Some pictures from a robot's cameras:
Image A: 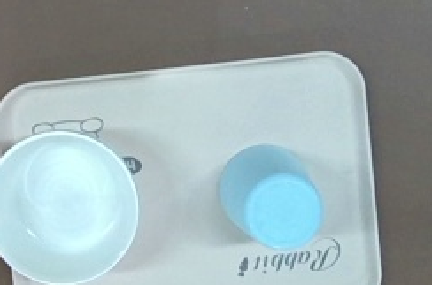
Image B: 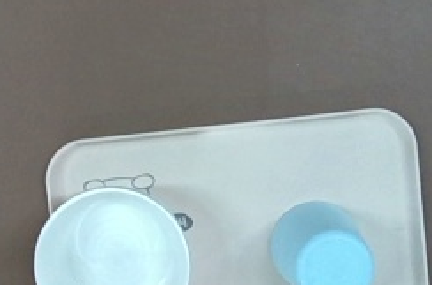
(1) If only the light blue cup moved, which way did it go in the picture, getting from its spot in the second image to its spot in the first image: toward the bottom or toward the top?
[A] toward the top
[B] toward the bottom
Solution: [A] toward the top
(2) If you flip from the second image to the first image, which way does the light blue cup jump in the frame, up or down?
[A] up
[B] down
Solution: [A] up
